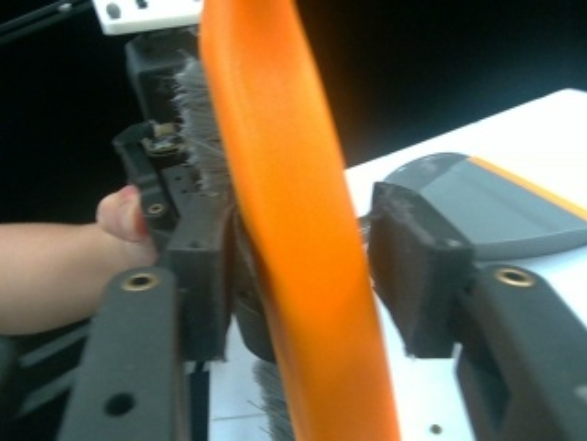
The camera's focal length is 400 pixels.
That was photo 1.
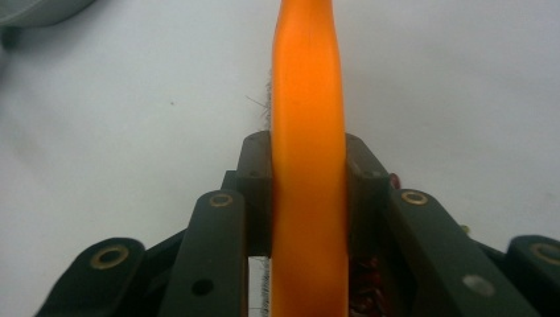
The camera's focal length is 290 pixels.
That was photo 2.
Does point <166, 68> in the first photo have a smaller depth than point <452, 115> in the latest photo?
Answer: No.
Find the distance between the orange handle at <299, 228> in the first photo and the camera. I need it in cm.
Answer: ~8.3 cm.
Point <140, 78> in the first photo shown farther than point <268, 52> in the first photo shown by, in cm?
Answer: ~8.7 cm.
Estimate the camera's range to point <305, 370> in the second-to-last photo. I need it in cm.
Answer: ~8.5 cm.
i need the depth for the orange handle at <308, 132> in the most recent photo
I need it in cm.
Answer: ~7.6 cm.
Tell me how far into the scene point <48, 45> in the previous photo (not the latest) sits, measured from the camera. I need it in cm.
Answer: ~114.4 cm.
